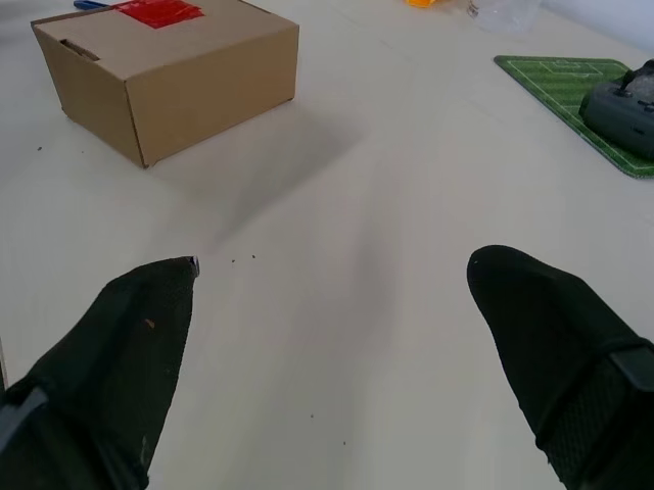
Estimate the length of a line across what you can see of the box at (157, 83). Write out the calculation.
Real size ≈ 17.4 cm
Edge pixels: (58, 96), (296, 67)
Size in the image = √((296 - 58)² + (96 - 67)²) = 240 px
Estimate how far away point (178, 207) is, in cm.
25.4
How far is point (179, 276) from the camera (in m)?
0.088
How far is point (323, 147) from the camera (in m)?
0.320
